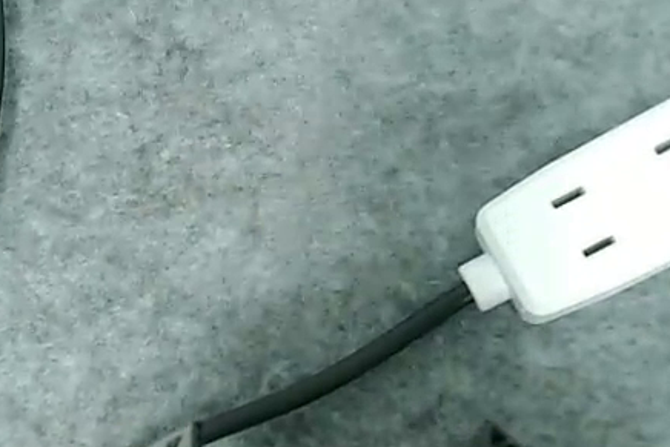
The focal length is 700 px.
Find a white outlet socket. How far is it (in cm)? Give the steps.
Location: (618, 206)
Endpoints: (568, 154), (637, 281)
Apparent size = sqrt((637 - 568)^2 + (281 - 154)^2) = 145 px
True size ≈ 2.8 cm
Depth = focal length * true size / apparent size = 700 * 2.8 / 145 = 13.5 cm
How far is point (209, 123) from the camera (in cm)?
16.1
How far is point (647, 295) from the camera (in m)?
0.147
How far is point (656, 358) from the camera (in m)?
0.146
